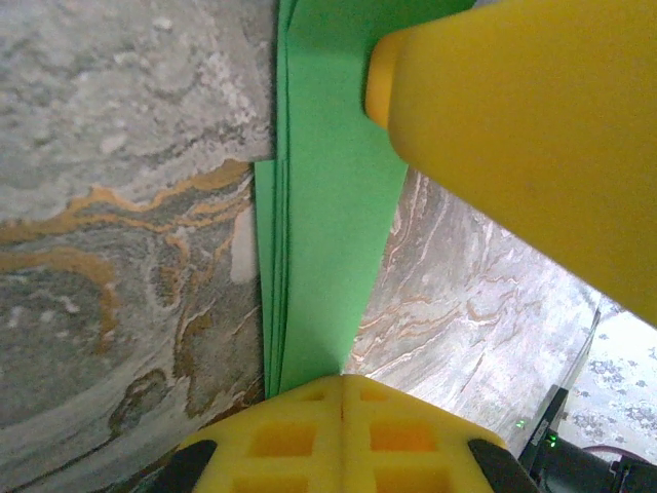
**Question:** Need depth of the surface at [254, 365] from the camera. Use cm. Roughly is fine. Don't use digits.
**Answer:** seven centimetres

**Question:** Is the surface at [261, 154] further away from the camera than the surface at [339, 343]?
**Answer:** nope

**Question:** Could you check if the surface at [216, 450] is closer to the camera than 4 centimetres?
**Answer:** nope

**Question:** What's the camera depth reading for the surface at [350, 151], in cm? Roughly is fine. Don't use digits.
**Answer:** eight centimetres

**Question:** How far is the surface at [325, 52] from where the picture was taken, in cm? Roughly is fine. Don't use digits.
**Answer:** seven centimetres

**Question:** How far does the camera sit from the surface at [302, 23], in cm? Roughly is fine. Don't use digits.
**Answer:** six centimetres

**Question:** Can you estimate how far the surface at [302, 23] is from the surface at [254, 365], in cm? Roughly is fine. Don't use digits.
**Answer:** six centimetres

